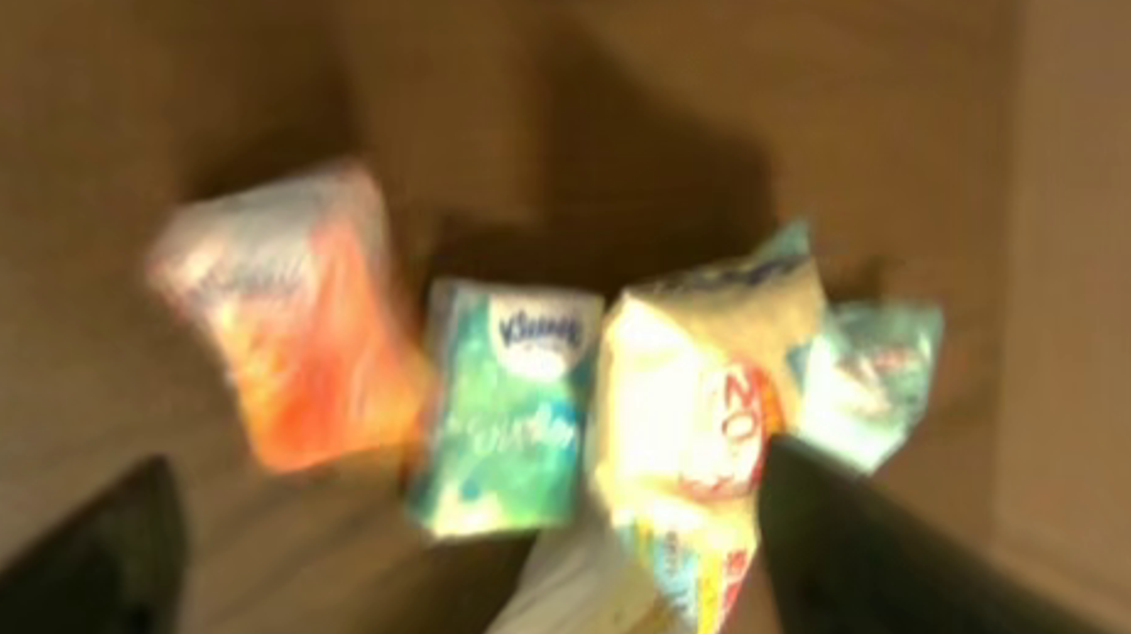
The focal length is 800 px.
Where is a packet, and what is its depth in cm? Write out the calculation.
Pixel: (270, 265)
Edges: (253, 188), (322, 461)
Apparent span = √((322 - 253)² + (461 - 188)²) = 282 px
Actual span ≈ 7.2 cm
Distance = focal length × actual span / apparent span = 800 × 7.2 / 282 = 20.4 cm
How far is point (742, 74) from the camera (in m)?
0.313
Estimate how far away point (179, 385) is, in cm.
22.2
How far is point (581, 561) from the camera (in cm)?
25.0
